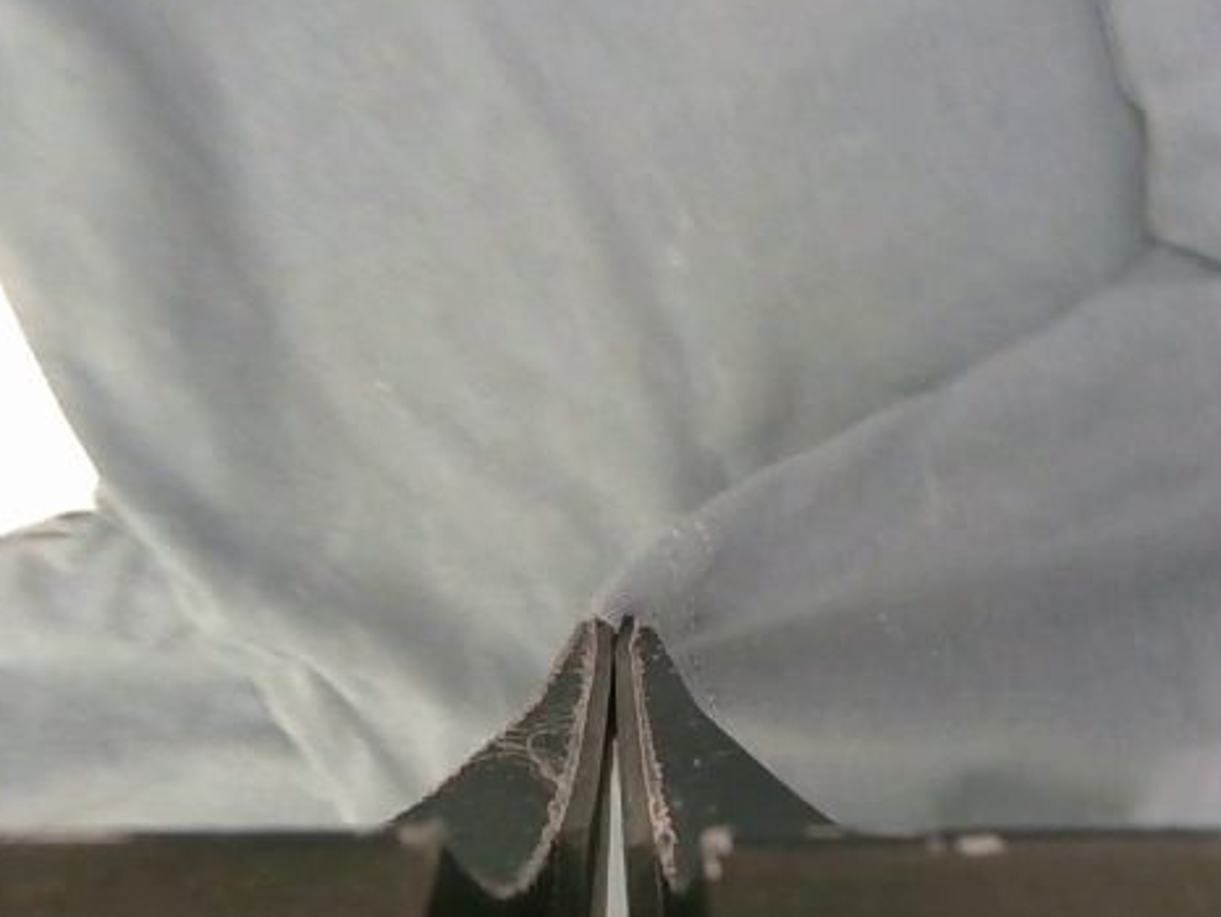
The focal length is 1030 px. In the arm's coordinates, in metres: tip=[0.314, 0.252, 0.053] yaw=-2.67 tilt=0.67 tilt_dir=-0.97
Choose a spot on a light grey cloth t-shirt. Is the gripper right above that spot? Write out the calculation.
Light grey cloth t-shirt: at (920, 297)
Spot straight below the gripper: (635, 585)
Error right in the image ≈ 0.048 m
Error up in the image ≈ 0.051 m
Image right, in the arm's axes = (cos(yaw), sin(yaw)) = (cos(-2.67), sin(-2.67)) = (-0.891, -0.454)
Image up, in the arm's axes = (-sin(yaw), cos(yaw)) = (0.454, -0.891)
Move = error right * image right + error up * image up = 0.048 * (-0.891, -0.454) + 0.051 * (0.454, -0.891) = (-0.020, -0.067) m
New position = tip + move = (0.314, 0.252) + (-0.020, -0.067) = (0.294, 0.185) m
Length of the move = sqrt((-0.020)^2 + (-0.067)^2) = 0.070 m
Lined up (within 0.02 m)? 0.070 >= 0.02, so no
